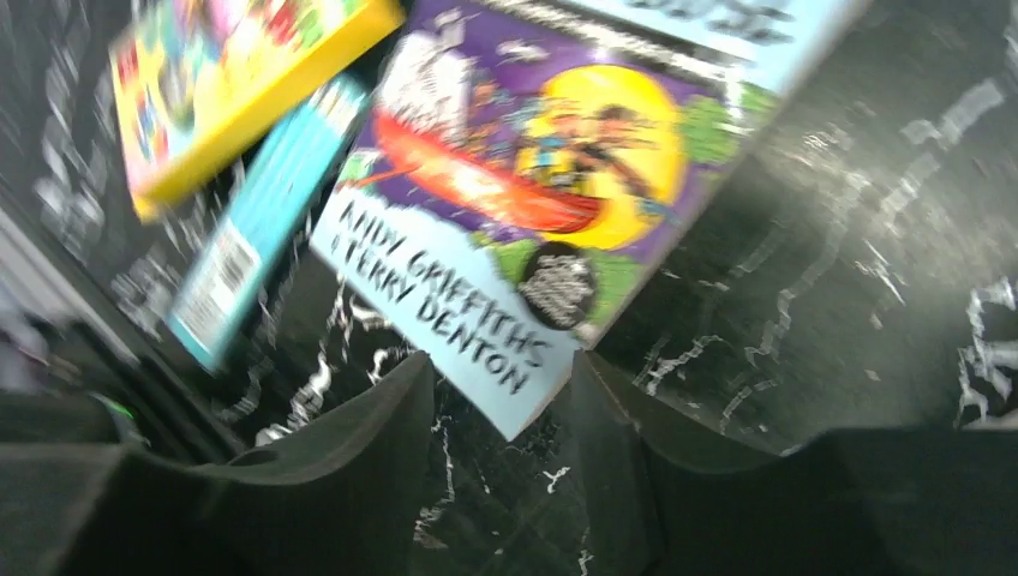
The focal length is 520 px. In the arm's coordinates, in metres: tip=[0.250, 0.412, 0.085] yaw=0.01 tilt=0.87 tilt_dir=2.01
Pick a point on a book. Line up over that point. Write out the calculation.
Book: at (563, 123)
Spot straight below the gripper: (558, 333)
Offset right in the image: about 0.003 m
Offset up in the image: about 0.074 m
Image right, in the arm's axes = (cos(yaw), sin(yaw)) = (cos(0.01), sin(0.01)) = (1.000, 0.010)
Image up, in the arm's axes = (-sin(yaw), cos(yaw)) = (-0.010, 1.000)
Move = offset right * image right + offset up * image up = 0.003 * (1.000, 0.010) + 0.074 * (-0.010, 1.000) = (0.002, 0.074) m
Goal = tip + move = (0.250, 0.412) + (0.002, 0.074) = (0.252, 0.486) m
Length of the move = sqrt(0.002^2 + 0.074^2) = 0.074 m
Lined up before the move (within 0.02 m)? 0.074 >= 0.02, so no
